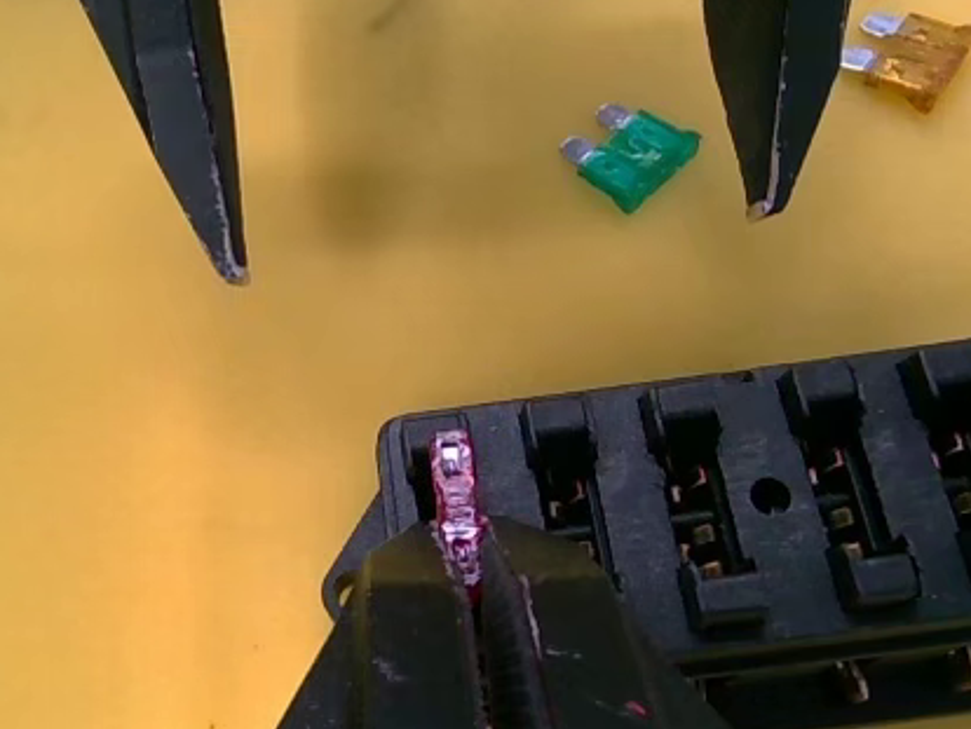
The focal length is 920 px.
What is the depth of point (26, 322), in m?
0.157
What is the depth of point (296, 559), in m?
0.138
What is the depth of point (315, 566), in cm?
13.7
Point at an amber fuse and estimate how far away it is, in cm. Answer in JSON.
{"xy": [922, 55], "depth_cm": 16.0}
